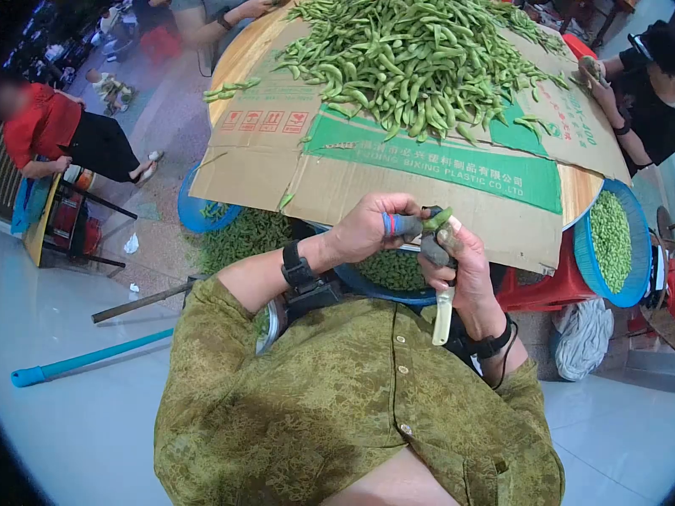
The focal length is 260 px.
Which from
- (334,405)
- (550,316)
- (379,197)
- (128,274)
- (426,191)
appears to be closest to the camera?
(334,405)

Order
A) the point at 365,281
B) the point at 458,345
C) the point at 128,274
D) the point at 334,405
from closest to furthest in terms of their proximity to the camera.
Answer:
the point at 334,405 → the point at 458,345 → the point at 365,281 → the point at 128,274

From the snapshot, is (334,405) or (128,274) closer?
(334,405)

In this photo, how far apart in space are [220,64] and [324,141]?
0.468 metres

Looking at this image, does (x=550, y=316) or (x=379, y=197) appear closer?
(x=379, y=197)

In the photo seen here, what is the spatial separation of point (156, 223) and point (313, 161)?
1431mm

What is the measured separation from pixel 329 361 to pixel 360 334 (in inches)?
3.48

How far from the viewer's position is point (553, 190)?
0.350 meters

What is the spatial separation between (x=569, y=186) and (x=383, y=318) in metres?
0.451

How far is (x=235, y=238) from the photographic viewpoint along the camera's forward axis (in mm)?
1171

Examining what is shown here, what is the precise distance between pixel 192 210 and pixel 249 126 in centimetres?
104.8

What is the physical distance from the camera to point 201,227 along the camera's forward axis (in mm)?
1272

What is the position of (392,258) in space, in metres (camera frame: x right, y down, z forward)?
(0.130, 0.014, 0.604)

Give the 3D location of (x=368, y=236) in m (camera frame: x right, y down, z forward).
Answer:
(0.034, -0.018, 0.282)

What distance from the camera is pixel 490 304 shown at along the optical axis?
0.281 metres

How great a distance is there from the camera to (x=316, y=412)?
187 mm

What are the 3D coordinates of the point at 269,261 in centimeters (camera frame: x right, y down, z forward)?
(-8.5, 1.0, 31.7)

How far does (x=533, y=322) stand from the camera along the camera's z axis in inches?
36.67

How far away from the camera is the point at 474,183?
0.377 metres

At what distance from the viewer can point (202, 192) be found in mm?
442

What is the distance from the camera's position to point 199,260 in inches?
48.79

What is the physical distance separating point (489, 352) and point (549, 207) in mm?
280

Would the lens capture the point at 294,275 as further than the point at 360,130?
No
